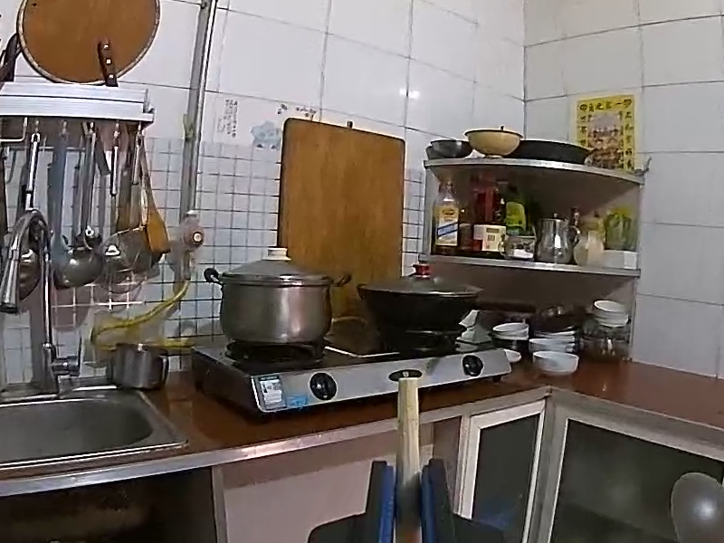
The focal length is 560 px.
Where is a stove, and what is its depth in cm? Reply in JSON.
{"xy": [342, 375], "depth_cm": 109.7}
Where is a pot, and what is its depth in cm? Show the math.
Position in the image: (417, 301)
Endpoints: (360, 294), (475, 300)
Size in the image = √((475 - 360)² + (300 - 294)²) = 115 px
Real size ≈ 28.7 cm
Depth = focal length · real size / size in the image = 560 · 28.7 / 115 = 139.8 cm
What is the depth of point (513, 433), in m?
1.386
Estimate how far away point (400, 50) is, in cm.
168.3
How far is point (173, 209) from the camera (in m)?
1.287
